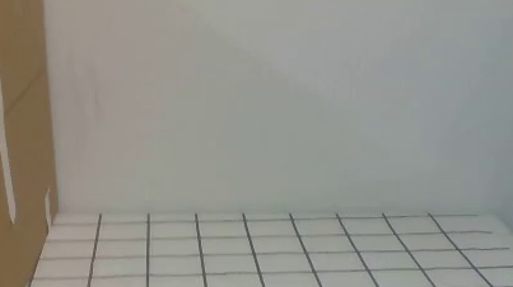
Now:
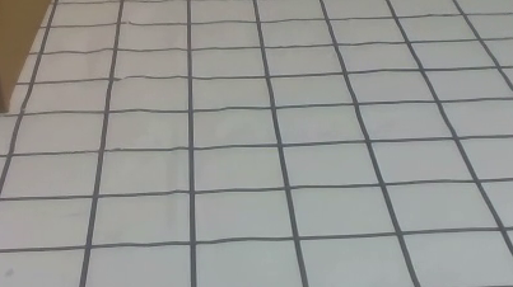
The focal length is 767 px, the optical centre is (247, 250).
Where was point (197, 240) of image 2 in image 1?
out of view
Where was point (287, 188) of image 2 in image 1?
out of view
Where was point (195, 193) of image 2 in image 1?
out of view
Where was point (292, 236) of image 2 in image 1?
out of view
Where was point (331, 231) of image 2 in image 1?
out of view
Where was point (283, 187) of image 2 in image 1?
out of view
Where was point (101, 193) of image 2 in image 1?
out of view
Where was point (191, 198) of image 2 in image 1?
out of view
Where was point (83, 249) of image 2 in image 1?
out of view
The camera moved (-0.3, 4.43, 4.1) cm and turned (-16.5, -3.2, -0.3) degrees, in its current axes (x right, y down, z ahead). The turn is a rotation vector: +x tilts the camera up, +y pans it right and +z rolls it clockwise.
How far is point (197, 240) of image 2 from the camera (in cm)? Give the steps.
In image 1: out of view, so can't triangulate
Estimated depth ≈ 35.3 cm
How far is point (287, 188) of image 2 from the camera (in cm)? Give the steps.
In image 1: out of view, so can't triangulate
Estimated depth ≈ 38.3 cm
